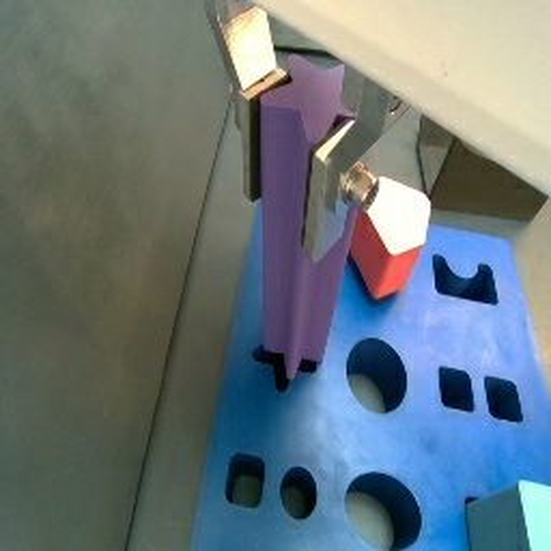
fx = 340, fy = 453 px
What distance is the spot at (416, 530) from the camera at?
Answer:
20.1 cm, roughly.
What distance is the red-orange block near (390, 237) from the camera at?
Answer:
22.8 cm, roughly.
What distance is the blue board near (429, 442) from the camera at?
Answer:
21.9 cm, roughly.
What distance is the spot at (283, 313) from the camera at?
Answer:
19.3 cm, roughly.
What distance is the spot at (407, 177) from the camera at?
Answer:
40.3 cm, roughly.
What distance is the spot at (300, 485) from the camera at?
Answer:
24.0 cm, roughly.
